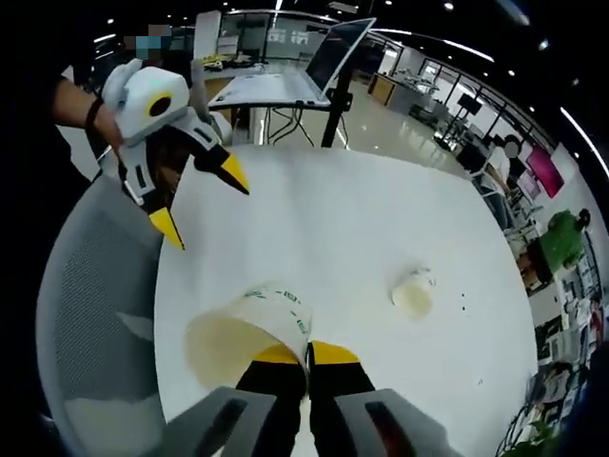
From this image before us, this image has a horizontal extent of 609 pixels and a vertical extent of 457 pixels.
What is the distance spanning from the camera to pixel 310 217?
379 millimetres

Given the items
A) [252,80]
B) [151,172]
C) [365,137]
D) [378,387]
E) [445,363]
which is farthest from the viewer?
[365,137]

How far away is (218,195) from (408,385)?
0.499 metres

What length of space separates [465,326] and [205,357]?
495 mm

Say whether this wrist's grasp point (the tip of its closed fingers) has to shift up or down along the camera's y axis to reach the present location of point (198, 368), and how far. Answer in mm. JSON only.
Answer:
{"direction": "down", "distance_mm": 20}

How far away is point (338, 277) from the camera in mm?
324

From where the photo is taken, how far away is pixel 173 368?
195mm

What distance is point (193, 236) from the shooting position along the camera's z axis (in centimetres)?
31.0

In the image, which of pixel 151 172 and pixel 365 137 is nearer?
pixel 151 172

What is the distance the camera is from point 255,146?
0.481 meters

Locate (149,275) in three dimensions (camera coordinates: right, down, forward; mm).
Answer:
(-288, 56, 287)

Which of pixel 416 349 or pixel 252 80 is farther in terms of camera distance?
pixel 252 80

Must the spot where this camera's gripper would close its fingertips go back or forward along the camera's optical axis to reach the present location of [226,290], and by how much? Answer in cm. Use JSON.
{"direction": "forward", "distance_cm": 14.8}

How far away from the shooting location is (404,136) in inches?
103.83

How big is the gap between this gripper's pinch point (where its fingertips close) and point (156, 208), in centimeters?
19.9

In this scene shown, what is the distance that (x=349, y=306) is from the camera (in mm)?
302

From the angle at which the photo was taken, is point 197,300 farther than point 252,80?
No

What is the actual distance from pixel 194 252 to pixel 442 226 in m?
0.594

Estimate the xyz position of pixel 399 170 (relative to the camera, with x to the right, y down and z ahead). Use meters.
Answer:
(0.298, -0.237, 0.558)

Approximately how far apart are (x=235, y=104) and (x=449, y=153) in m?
4.304

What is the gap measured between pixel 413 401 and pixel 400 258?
28.1 centimetres

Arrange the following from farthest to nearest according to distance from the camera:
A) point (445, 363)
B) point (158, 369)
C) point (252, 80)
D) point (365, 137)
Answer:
point (365, 137) > point (252, 80) > point (445, 363) > point (158, 369)

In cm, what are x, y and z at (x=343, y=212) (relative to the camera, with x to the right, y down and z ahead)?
(7.9, -6.6, 40.3)

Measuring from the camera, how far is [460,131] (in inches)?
110.61

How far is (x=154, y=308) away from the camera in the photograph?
233mm

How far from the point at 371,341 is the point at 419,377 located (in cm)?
12.7

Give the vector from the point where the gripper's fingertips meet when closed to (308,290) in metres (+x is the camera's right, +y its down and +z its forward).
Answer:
(-0.006, 0.015, 0.175)
